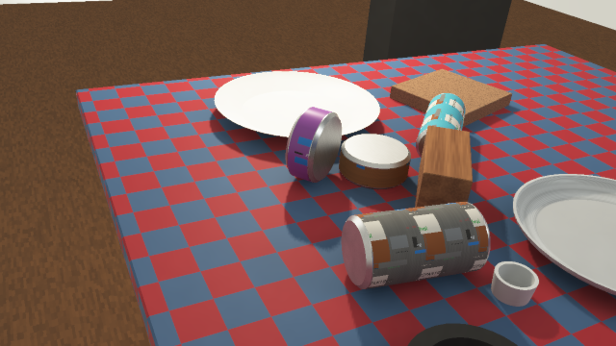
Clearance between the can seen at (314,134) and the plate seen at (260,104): 1.3 centimetres
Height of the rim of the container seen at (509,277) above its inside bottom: 1.8 centimetres
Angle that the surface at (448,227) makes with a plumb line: 59°
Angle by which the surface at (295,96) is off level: 0°
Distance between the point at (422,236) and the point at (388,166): 16.8 centimetres
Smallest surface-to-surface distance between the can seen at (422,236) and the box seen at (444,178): 2.8 centimetres
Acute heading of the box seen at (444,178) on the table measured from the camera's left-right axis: 77°
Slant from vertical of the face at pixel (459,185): 1°
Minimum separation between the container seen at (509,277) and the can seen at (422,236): 0.9 centimetres
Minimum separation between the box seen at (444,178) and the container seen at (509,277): 7.8 centimetres
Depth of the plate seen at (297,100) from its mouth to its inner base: 1.8 centimetres
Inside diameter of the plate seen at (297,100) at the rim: 23.7 centimetres
